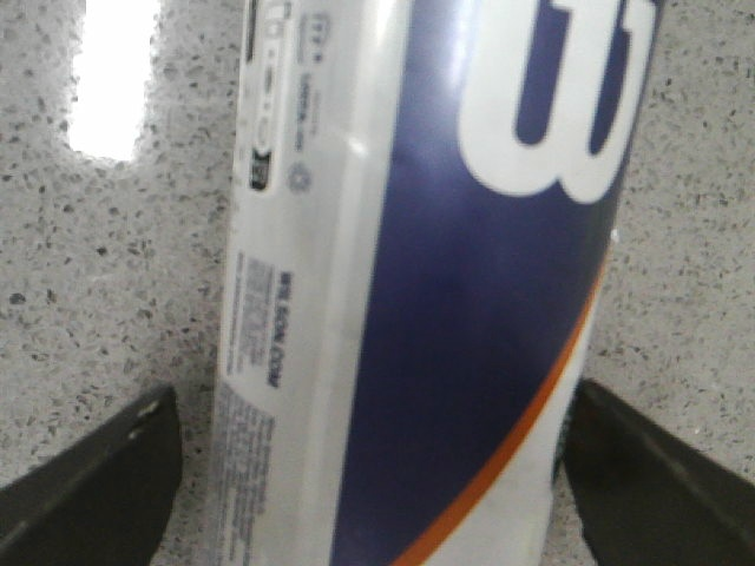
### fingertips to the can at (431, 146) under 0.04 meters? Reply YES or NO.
NO

